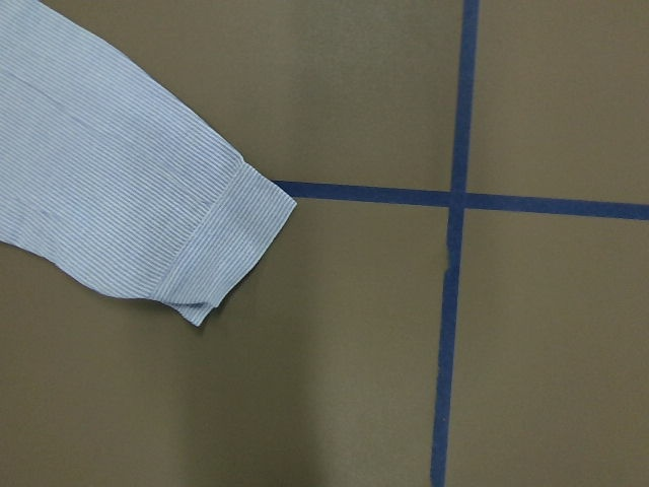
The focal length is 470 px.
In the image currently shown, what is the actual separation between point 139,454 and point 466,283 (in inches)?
9.56

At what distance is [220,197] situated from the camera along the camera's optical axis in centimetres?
30.2

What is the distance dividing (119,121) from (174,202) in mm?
64

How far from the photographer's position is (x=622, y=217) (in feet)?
0.981

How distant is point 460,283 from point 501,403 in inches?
3.22

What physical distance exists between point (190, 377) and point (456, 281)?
0.186 m

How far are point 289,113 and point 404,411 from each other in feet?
0.682

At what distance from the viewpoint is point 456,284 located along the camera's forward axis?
303 mm

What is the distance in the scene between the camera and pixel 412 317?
30.4 centimetres

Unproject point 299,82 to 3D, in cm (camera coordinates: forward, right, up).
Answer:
(30.5, -1.7, 10.3)

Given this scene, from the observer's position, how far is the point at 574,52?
29.9 cm

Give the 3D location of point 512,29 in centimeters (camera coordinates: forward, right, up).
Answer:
(30.0, 12.0, 13.6)

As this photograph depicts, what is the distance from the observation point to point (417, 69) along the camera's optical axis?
302mm

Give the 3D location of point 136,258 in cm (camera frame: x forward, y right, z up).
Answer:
(29.9, -12.1, -1.0)

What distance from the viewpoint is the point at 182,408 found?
30.9 cm

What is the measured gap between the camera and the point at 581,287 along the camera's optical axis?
0.985 ft

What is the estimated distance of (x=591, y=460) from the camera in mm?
301

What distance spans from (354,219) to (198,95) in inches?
5.16
